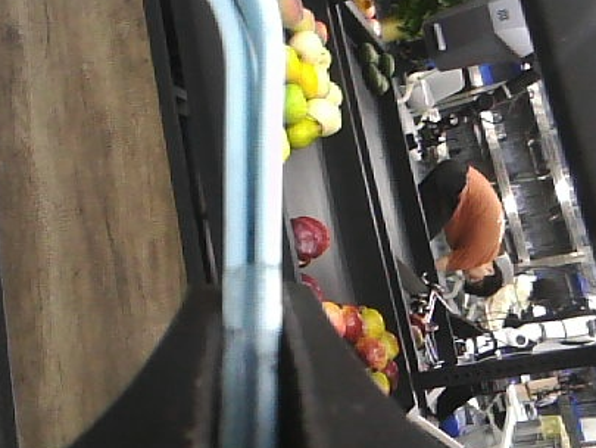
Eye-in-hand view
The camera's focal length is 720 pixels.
The distance from the handle at pixel (243, 111) to the spot at (345, 212) is 1.76 m.
Depth-wise, of the spot at (153, 95) and the handle at pixel (243, 111), the nearer is the handle at pixel (243, 111).
From the camera's viewpoint, the closer of the spot at (345, 212) and the spot at (58, 339) is the spot at (58, 339).
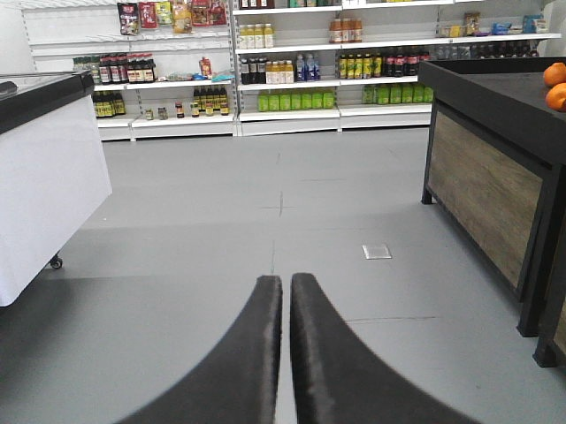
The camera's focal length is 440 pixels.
The distance from the spot at (77, 122) to the dark wooden display stand at pixel (495, 177) is 1.54 m.
Depth-wise, of the spot at (491, 198) and the spot at (432, 35), the nearer is the spot at (491, 198).
From the camera's viewpoint, the closer of the spot at (201, 394) and the spot at (481, 221) is the spot at (201, 394).
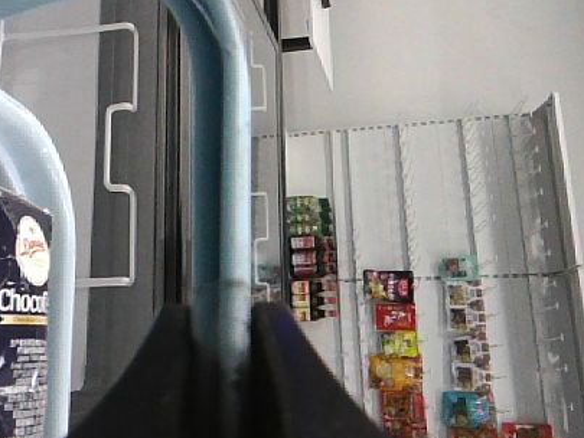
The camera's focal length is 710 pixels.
The distance from the spot at (199, 179) to the spot at (270, 430) is 0.04 m.
Depth-wise, of the spot at (192, 107) and the spot at (144, 206), the nearer is the spot at (192, 107).
From the camera's viewpoint, the closer of the spot at (101, 84) and the spot at (270, 430) is the spot at (270, 430).
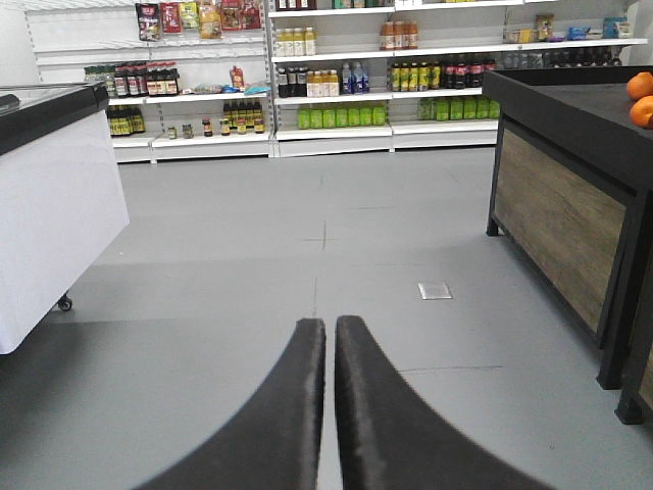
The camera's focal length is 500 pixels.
The distance from the white freezer at pixel (51, 205) to the stand at pixel (560, 205) is 1.54 m.
Depth-wise, of the white freezer at pixel (51, 205) and the stand at pixel (560, 205), the nearer is the white freezer.
From the camera's viewpoint, the closer of the spot at (337, 47) and the spot at (487, 412) is the spot at (487, 412).
